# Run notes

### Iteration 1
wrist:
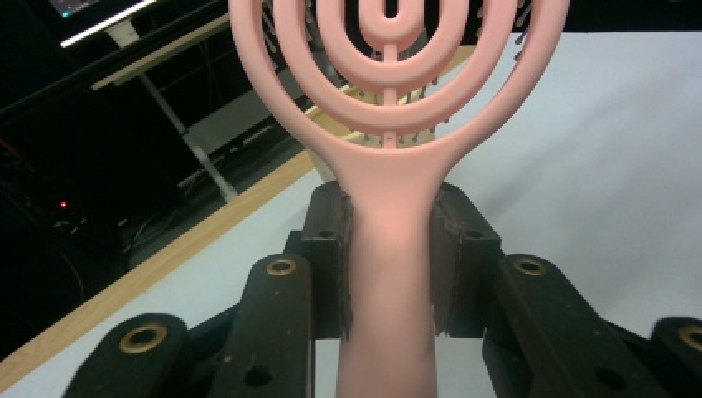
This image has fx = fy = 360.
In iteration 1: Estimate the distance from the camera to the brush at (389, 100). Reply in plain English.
Maybe 9.0cm.

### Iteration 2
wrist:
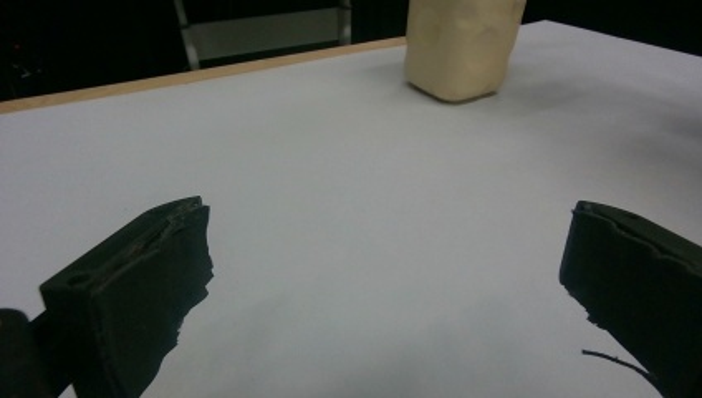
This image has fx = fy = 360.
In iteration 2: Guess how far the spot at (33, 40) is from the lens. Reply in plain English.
139.6cm from the camera.
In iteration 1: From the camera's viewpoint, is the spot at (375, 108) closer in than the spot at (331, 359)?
yes
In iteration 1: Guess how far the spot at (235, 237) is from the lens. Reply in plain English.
About 39.7cm.
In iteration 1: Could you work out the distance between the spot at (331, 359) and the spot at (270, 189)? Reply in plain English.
I'd say 27.9cm.
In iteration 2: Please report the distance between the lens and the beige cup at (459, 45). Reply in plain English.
Depth: 30.8cm.
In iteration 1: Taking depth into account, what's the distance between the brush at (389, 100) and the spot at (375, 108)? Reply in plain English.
Best guess: 0.4cm.
